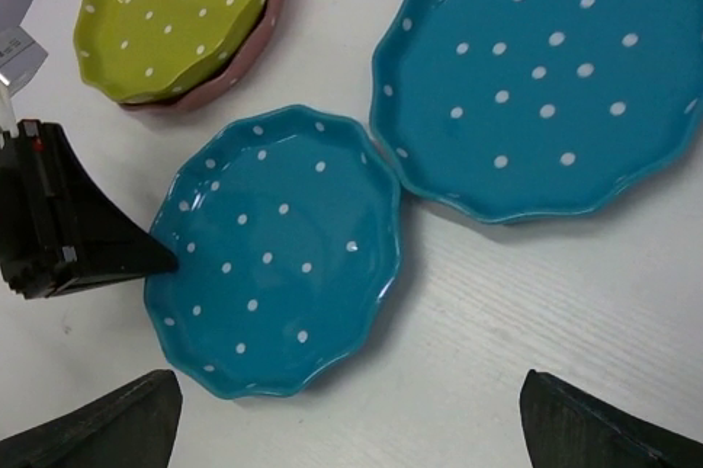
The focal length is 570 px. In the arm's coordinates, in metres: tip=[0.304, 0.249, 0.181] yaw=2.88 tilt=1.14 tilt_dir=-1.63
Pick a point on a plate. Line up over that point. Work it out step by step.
Plate: at (543, 80)
Spot straight below the gripper: (492, 415)
Gap right in the picture ≈ 0.044 m
Gap up in the picture ≈ 0.187 m
Picture right, in the arm's axes = (cos(yaw), sin(yaw)) = (cos(2.88), sin(2.88)) = (-0.966, 0.259)
Picture up, in the arm's axes = (-sin(yaw), cos(yaw)) = (-0.259, -0.966)
Move = gap right * picture right + gap up * picture up = 0.044 * (-0.966, 0.259) + 0.187 * (-0.259, -0.966) = (-0.091, -0.169) m
Target = tip + move = (0.304, 0.249) + (-0.091, -0.169) = (0.213, 0.080) m
Length of the move = sqrt((-0.091)^2 + (-0.169)^2) = 0.192 m
Lined up before the move (within 0.02 m)? 0.192 >= 0.02, so no
